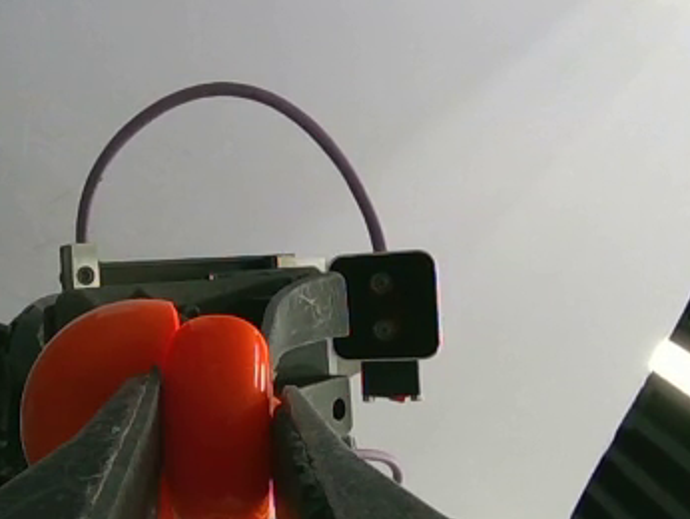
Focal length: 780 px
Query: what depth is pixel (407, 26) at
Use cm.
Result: 76.7 centimetres
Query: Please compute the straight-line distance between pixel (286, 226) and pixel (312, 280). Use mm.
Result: 549 millimetres
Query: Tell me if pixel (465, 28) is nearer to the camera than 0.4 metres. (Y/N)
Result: N
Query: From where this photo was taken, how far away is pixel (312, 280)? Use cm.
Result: 25.8 centimetres
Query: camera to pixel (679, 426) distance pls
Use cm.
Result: 234.4 centimetres
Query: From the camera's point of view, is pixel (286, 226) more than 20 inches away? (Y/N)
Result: Y
